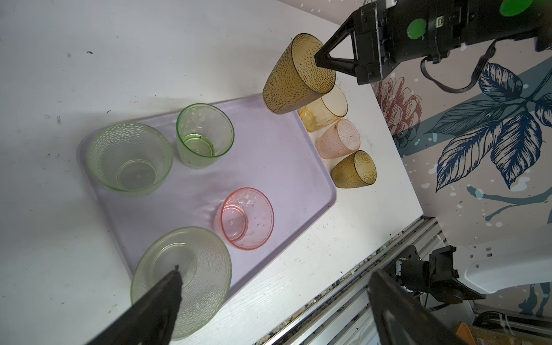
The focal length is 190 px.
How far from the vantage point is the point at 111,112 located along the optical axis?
0.904 ft

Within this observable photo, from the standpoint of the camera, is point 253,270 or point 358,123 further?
point 358,123

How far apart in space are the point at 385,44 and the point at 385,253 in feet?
1.562

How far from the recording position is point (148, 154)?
0.260m

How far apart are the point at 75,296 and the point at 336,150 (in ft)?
1.447

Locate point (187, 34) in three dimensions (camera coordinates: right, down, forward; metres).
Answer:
(-0.171, -0.245, 0.380)

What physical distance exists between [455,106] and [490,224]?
0.337 metres

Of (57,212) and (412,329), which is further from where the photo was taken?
(57,212)

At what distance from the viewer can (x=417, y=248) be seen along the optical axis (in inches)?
22.02

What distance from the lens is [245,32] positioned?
18.30 inches

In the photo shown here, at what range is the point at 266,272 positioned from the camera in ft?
1.056

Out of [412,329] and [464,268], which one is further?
[464,268]

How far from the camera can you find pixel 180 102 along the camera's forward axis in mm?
332

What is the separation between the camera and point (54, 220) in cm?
21.7

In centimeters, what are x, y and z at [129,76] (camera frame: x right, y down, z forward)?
(-22.7, -13.4, 30.2)

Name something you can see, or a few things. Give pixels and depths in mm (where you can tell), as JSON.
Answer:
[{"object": "dark brown dimpled translucent tumbler", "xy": [287, 86], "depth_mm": 257}, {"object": "pale green tumbler", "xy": [191, 284]}, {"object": "flat pale lavender plastic tray", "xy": [277, 155], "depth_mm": 402}]

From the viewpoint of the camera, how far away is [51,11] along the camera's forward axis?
0.901 feet

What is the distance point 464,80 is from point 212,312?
799 mm
